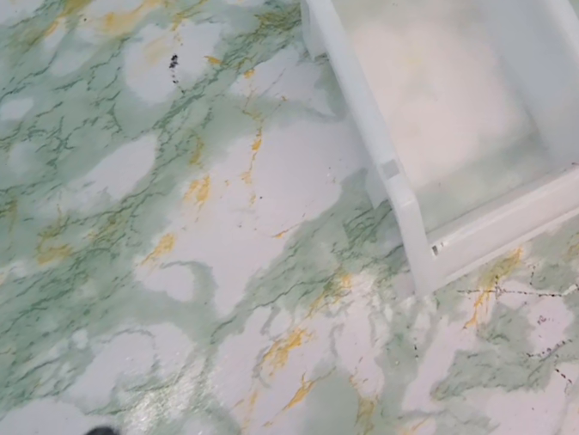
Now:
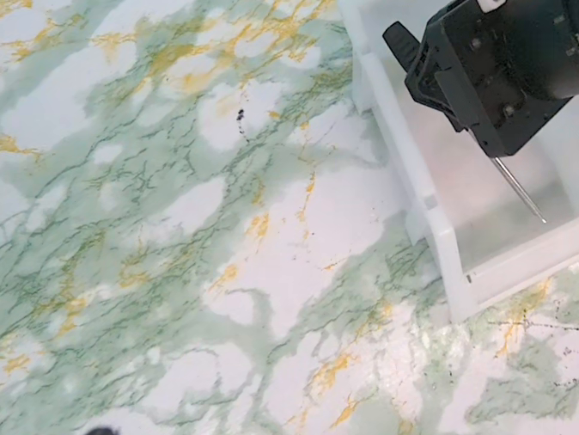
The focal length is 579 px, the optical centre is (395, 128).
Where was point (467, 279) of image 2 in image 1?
[433, 250]
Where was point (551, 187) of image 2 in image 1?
[528, 142]
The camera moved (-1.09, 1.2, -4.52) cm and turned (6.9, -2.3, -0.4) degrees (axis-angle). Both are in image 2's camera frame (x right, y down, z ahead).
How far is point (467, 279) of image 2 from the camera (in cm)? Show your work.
Same point in image 1: (433, 250)
Lens distortion: small, but non-square pixels can throw off triangulation
Estimated depth ~ 31.8 cm
